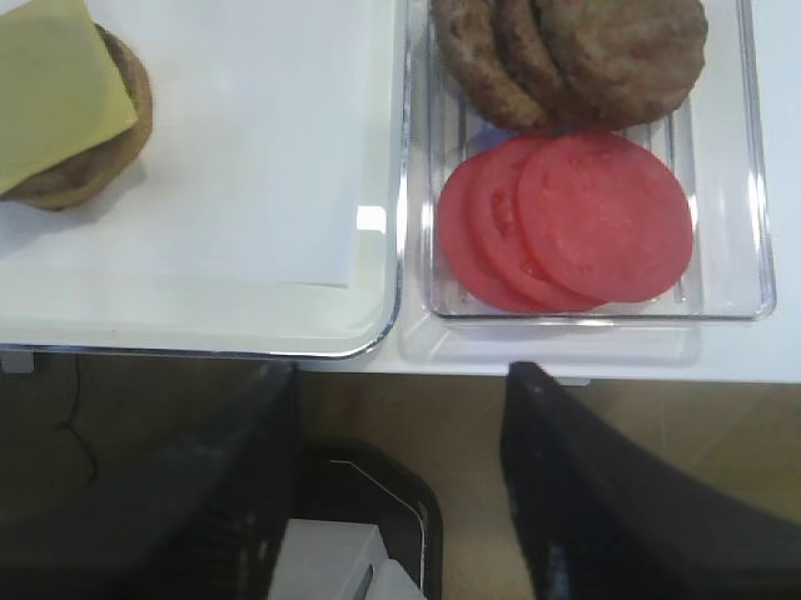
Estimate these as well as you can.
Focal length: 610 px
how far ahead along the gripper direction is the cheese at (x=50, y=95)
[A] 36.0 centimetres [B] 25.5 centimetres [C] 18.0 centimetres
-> C
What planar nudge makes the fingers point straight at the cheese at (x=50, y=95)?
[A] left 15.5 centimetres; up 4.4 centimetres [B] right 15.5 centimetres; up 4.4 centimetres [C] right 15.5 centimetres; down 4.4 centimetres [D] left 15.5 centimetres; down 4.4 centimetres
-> A
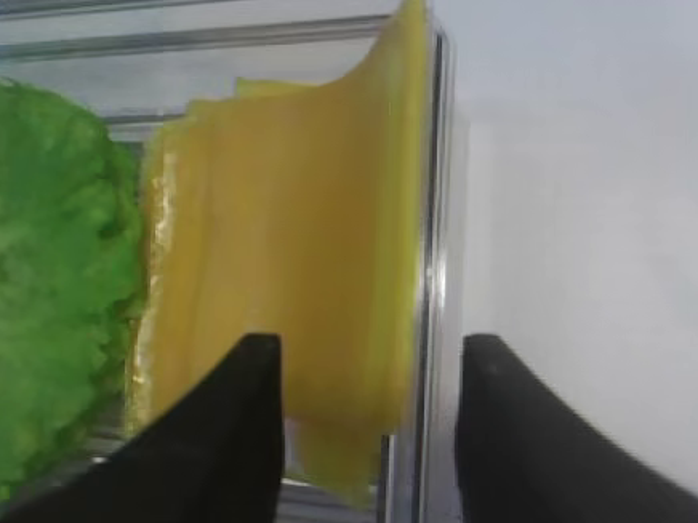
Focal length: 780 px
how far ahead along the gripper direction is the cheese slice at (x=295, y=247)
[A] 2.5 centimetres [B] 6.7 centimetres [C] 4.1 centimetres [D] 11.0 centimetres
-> B
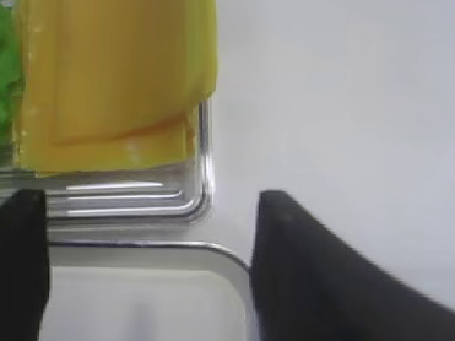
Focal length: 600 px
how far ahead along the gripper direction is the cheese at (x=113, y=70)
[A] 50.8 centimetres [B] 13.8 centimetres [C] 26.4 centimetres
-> B
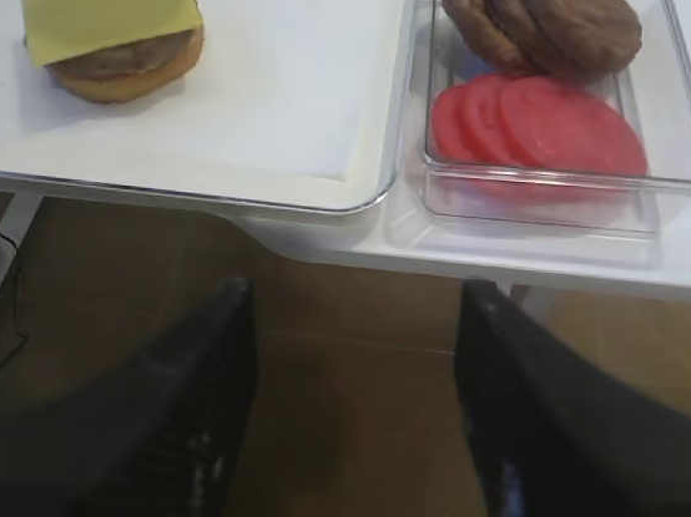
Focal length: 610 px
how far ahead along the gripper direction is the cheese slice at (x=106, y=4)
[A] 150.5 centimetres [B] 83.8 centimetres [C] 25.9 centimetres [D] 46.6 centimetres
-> C
